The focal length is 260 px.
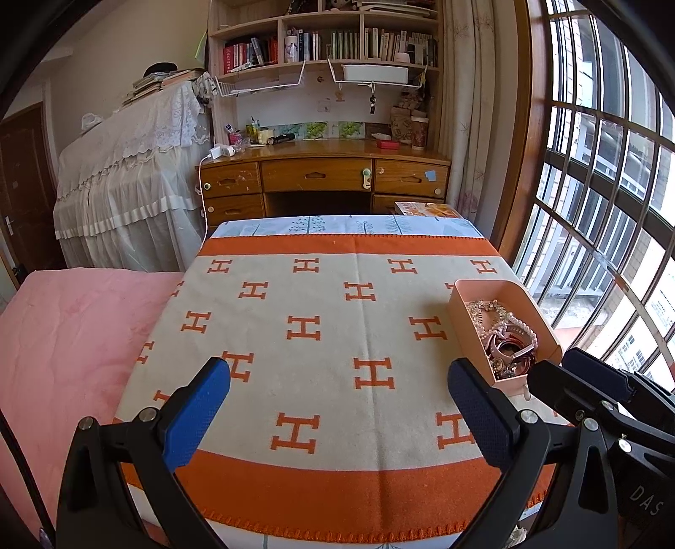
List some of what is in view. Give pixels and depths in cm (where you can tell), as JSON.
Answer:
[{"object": "wooden desk", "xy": [325, 169], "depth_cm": 103.5}, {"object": "pink bed", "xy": [68, 338]}]

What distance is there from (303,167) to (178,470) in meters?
1.11

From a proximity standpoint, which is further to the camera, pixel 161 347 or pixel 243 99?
pixel 243 99

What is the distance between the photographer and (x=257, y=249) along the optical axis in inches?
20.44

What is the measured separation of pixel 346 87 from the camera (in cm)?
118.8

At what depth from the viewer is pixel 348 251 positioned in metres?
0.50

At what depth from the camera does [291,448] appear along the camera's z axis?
0.739 ft

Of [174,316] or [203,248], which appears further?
[203,248]

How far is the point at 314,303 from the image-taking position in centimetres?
39.3

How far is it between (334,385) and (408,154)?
105.3cm

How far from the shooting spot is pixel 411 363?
30.4cm

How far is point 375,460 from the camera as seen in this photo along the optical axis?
8.44 inches

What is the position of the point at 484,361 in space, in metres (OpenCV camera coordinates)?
(0.167, 0.083, 0.248)

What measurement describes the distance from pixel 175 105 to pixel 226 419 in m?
1.44

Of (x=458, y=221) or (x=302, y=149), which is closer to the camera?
(x=458, y=221)

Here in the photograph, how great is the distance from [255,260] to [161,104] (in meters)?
1.27

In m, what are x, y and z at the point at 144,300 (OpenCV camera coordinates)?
(-0.543, 0.038, 0.590)

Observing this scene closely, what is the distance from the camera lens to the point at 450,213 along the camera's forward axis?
0.90 m
